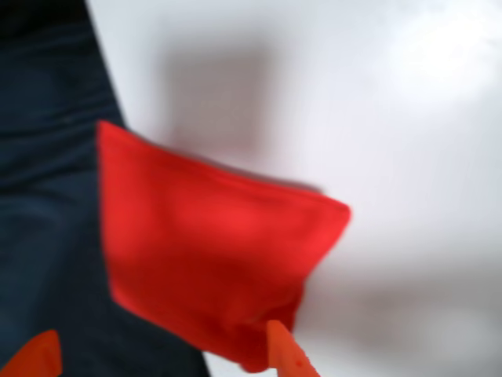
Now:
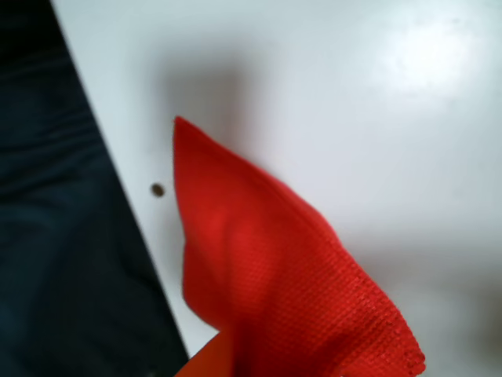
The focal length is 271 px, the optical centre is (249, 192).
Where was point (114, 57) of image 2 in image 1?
[131, 22]
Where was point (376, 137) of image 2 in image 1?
[471, 124]
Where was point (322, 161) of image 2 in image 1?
[396, 154]
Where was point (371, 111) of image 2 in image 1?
[469, 90]
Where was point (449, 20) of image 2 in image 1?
out of view
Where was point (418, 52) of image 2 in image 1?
out of view
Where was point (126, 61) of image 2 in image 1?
[147, 27]
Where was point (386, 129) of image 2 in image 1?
[486, 113]
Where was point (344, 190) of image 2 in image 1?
[421, 192]
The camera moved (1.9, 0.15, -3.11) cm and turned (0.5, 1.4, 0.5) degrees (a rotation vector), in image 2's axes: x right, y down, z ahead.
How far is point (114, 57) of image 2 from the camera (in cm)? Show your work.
Same point in image 1: (131, 22)
Lens distortion: small
Corrected for the turn = (131, 22) rotated by (-0.5, -1.4, -0.5) degrees = (122, 24)
Shift in y = 24 − 57 = -33 px
Pixels from centre = 24 − 192 = -168 px
Depth = (focal length × move down − pixels from centre × move ahead) ÷ shift = (271 × 0.15 − (-168) × (-3.11)) ÷ (-33) = (40.65 − 522.48) ÷ (-33) = -481.83 ÷ (-33) = 14.6 cm
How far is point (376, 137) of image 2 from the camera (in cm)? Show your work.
Same point in image 1: (471, 124)
Lens distortion: small
Corrected for the turn = (471, 124) rotated by (-0.5, -1.4, -0.5) degrees = (459, 126)
Shift in x = 459 − 376 = 83 px
Pixels from centre = 459 − 249 = 210 px
Depth = (focal length × move right − pixels from centre × move ahead) ÷ shift = (271 × 1.9 − 210 × (-3.11)) ÷ 83 = (514.9 − (-653.1)) ÷ 83 = 1168 ÷ 83 = 14.1 cm
